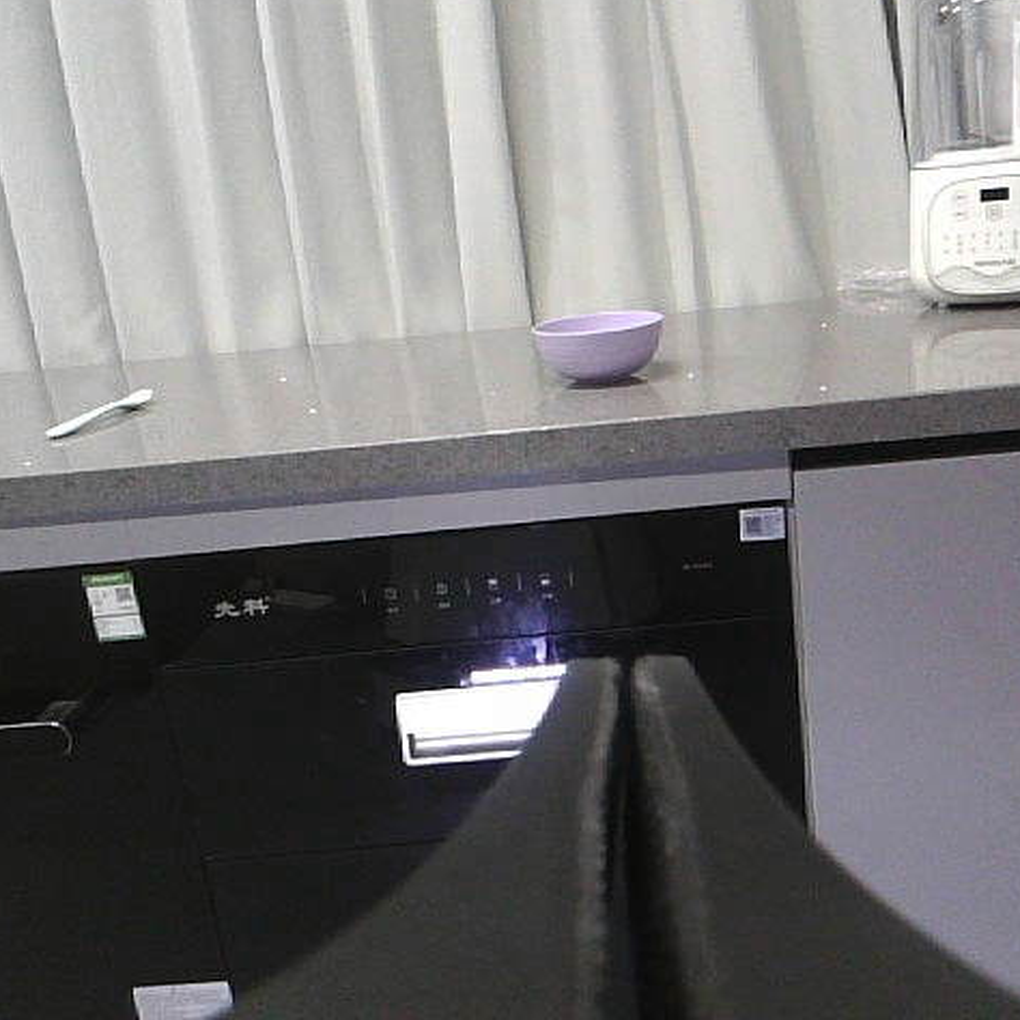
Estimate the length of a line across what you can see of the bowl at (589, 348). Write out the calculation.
Actual size ~ 11.5 cm
Edges: (540, 352), (658, 343)
Size in the image = sqrt((658 - 540)**2 + (352 - 343)**2) = 118 px
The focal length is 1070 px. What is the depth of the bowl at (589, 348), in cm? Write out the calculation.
Depth = focal length * actual size / size in the image = 1070 * 11.5 / 118 = 104.3 cm
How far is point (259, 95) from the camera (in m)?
1.45
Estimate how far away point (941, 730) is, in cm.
99.0
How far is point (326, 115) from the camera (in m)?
1.45
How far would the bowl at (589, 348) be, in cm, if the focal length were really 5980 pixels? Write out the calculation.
Depth = focal length * actual size / size in the image = 5980 * 11.5 / 118 = 582.8 cm
